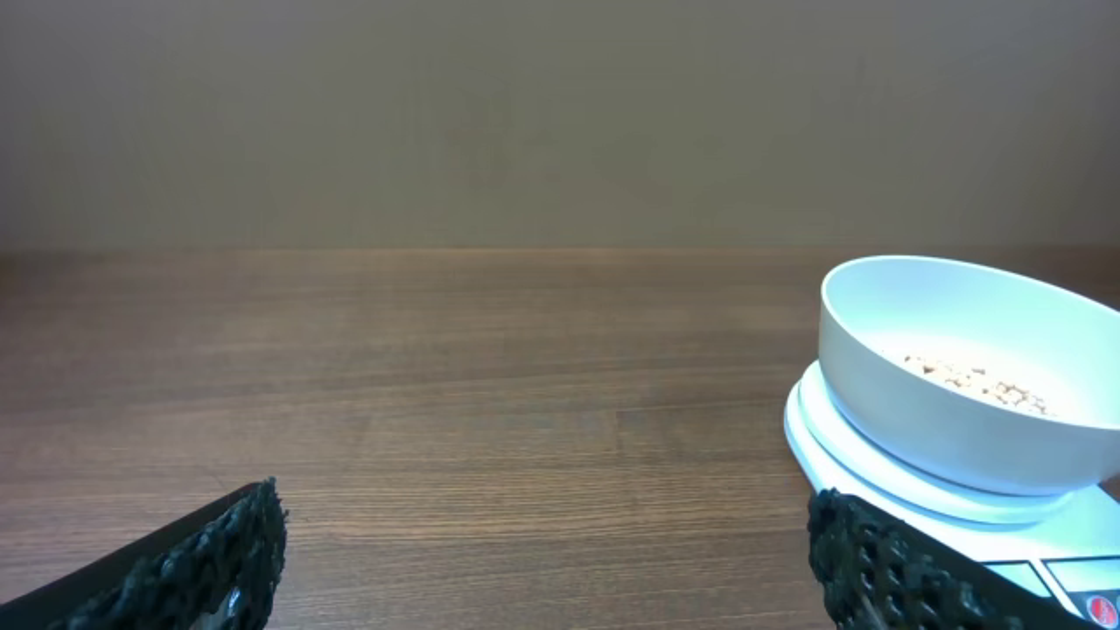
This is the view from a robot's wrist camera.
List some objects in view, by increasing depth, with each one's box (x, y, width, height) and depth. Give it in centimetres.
1. white kitchen scale: [786, 362, 334, 268], 27.1 cm
2. white bowl: [819, 256, 301, 239], 33.0 cm

